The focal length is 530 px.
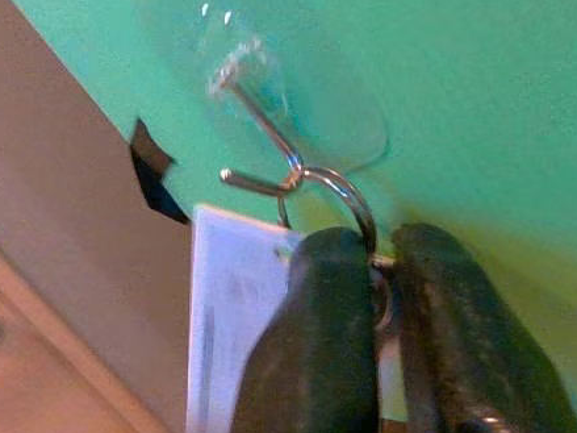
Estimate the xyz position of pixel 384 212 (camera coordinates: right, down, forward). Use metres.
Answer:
(0.020, -0.001, 0.108)

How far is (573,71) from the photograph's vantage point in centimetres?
6.6

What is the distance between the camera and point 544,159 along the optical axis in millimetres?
76

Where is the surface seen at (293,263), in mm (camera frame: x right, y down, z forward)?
(1, 8, 91)

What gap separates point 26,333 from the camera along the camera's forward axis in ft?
3.00

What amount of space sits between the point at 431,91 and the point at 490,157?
14 millimetres

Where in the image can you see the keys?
(362, 266)

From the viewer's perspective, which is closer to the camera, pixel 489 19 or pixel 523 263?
pixel 489 19

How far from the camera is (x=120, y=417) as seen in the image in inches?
38.19

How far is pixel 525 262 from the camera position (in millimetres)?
90

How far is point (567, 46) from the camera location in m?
0.07

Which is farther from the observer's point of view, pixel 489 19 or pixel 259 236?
pixel 259 236

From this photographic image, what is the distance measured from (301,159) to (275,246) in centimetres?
1.9

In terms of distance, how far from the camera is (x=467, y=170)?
0.286 ft

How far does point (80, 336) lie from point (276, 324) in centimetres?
96.0

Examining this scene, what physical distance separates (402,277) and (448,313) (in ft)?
0.06

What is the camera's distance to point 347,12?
8.6 centimetres

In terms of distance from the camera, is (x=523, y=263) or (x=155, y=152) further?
(x=155, y=152)
